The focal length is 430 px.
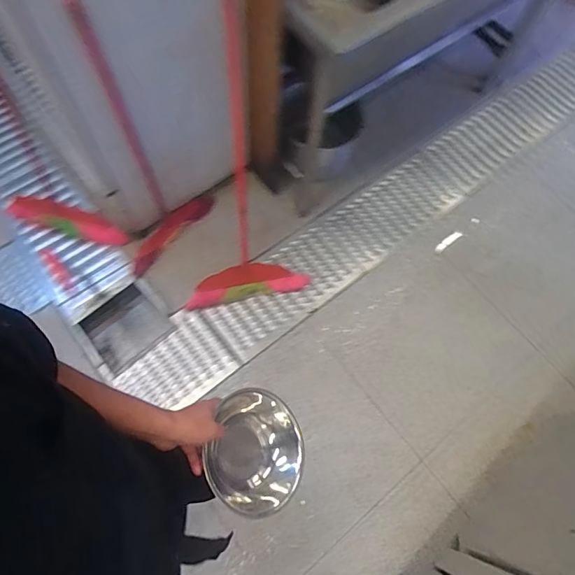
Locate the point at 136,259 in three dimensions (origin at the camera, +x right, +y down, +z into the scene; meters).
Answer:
(-0.560, -0.105, 1.615)

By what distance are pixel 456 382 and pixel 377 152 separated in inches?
38.63

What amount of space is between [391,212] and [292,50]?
2.387 feet

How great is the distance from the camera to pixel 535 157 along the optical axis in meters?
2.00

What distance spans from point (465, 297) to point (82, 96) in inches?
58.92

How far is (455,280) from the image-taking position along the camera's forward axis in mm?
1715

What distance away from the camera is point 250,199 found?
172.0cm

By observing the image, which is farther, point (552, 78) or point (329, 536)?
point (552, 78)

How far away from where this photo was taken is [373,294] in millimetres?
1666

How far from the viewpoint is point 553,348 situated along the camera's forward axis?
1.58m

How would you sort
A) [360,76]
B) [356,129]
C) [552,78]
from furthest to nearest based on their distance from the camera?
[552,78] → [356,129] → [360,76]

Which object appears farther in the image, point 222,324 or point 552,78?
point 552,78

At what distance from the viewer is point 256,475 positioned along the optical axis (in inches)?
28.31

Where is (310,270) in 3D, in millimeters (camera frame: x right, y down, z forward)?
(87, -66, 1670)

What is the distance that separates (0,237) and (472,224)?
182.9 cm

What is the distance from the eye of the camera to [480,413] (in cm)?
149.5

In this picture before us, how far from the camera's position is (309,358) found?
4.959 feet

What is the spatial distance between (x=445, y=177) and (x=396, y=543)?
4.664ft

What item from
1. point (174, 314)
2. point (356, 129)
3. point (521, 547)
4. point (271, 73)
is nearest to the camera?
point (521, 547)

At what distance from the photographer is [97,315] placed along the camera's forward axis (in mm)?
1491

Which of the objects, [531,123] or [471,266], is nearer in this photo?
[471,266]

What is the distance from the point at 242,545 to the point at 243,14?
1.52 metres

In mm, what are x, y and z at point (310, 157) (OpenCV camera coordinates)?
(85, -483, 1619)
